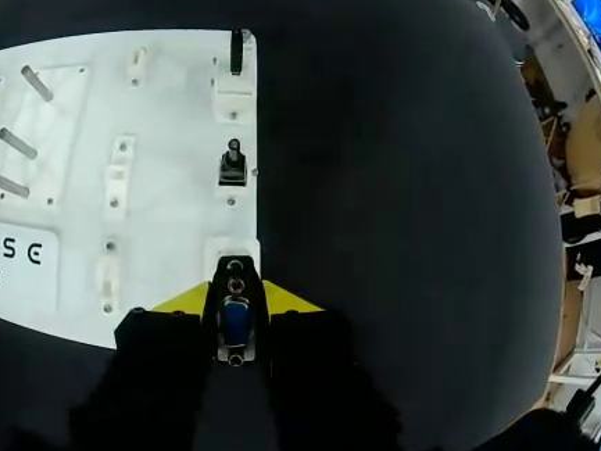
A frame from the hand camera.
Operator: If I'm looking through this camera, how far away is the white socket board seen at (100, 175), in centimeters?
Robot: approximately 16.5 cm
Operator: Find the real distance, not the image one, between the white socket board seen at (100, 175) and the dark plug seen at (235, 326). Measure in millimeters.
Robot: approximately 151 mm
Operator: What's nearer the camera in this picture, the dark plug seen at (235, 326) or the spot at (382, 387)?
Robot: the dark plug seen at (235, 326)
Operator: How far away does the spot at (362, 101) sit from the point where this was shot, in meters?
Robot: approximately 0.236 m
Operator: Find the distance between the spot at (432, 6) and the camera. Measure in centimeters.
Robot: approximately 30.6 cm
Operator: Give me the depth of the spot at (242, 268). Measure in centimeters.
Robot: approximately 11.1 cm
